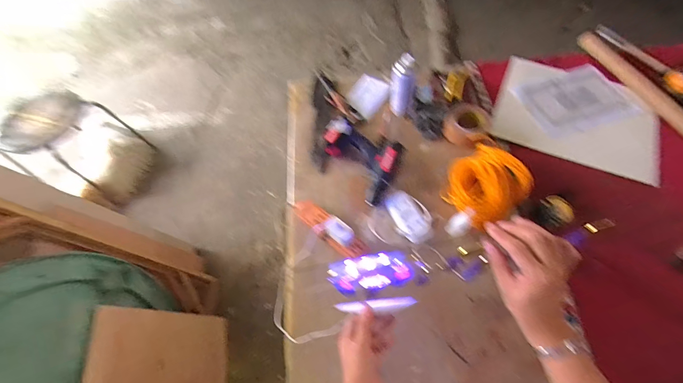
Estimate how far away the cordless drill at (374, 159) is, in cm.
83.4
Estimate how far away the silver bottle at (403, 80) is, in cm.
87.5
